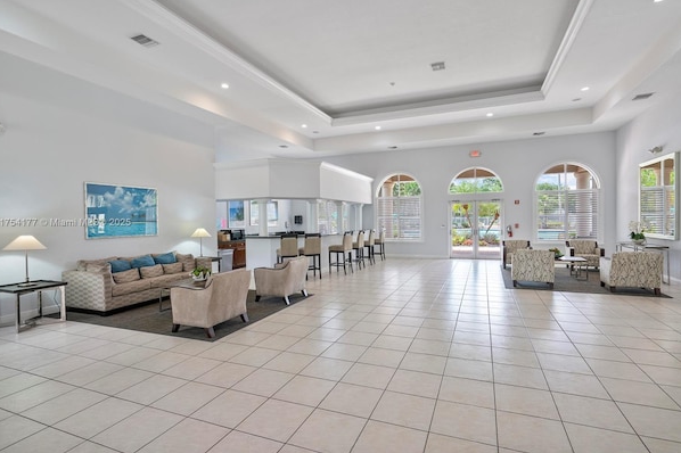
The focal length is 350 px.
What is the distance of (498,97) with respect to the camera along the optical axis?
812 cm

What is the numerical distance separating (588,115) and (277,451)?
34.0ft

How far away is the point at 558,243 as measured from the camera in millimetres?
10501

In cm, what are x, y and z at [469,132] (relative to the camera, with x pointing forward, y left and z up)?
(992, -372, 270)

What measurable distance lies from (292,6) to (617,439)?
5.55 m

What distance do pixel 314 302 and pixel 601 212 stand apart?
9162mm

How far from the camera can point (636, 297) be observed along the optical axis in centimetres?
578

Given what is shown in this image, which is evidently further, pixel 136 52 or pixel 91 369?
pixel 136 52

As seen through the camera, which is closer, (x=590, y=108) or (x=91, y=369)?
(x=91, y=369)

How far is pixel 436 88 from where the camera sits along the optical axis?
311 inches

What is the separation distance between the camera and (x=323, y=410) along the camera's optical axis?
8.55ft

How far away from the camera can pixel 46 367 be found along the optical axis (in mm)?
3557

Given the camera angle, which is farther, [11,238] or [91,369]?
[11,238]

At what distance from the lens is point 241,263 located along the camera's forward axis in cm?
1100

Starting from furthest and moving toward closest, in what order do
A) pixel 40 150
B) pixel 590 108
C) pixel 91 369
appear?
pixel 590 108 → pixel 40 150 → pixel 91 369

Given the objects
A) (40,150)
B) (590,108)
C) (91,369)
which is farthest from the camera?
(590,108)

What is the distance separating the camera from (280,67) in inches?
268

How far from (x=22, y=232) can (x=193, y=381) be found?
13.4ft

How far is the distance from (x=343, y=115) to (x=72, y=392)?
8569 millimetres

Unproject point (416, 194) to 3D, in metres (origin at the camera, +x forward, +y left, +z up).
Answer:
(12.16, -2.66, 1.14)

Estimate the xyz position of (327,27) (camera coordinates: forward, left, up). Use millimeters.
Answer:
(5255, 193, 3002)

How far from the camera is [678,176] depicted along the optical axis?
645cm

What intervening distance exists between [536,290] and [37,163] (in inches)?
339
